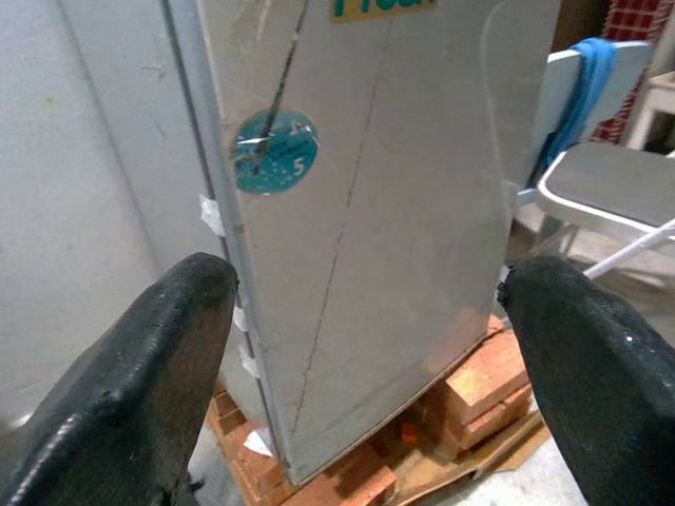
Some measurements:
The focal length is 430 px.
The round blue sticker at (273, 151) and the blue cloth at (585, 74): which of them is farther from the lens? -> blue cloth
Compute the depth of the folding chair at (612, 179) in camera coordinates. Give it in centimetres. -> 89.8
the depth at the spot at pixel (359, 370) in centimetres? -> 58.6
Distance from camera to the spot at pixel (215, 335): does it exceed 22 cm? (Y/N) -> N.
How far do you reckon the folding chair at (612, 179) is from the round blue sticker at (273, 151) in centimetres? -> 85.0
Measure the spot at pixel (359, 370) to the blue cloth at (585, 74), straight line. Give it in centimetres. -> 85.2
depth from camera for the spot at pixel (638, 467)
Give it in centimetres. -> 6.1
